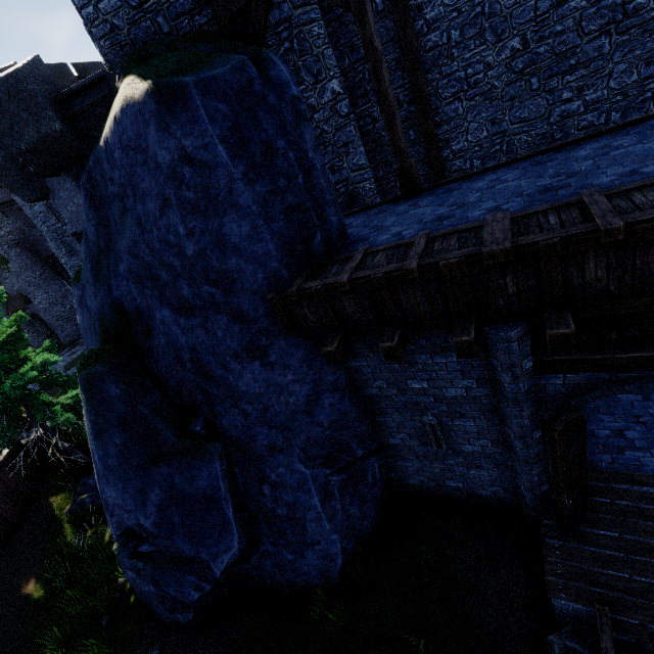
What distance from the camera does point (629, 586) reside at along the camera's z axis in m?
4.68

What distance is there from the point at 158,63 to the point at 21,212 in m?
49.2

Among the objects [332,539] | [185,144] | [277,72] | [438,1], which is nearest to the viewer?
[185,144]

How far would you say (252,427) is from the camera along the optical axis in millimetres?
6410

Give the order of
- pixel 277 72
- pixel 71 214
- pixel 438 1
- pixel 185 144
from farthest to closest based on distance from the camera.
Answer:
pixel 71 214
pixel 438 1
pixel 277 72
pixel 185 144

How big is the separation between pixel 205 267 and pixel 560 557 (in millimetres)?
7609

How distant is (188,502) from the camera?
22.0ft

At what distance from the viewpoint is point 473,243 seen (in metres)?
4.18

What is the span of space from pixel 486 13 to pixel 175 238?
861 cm

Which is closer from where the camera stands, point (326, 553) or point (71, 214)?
point (326, 553)

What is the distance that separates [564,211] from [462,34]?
6.86 m

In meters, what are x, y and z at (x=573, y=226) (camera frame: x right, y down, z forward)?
(2.62, -1.07, 3.48)

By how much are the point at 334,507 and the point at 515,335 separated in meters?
4.91

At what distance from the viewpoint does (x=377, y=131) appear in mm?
9734

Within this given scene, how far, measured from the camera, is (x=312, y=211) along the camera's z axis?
580cm

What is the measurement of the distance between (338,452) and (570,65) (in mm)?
10104

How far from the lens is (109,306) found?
300 inches

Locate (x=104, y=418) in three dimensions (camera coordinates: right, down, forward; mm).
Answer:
(-4652, 1914, 6844)

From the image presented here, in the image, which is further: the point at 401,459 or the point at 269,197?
the point at 401,459

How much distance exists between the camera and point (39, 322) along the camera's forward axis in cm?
3934

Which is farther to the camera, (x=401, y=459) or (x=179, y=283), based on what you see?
(x=401, y=459)

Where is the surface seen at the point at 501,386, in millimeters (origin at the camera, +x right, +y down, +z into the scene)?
(2579, 885, 4840)

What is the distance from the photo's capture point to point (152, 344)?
23.1 ft
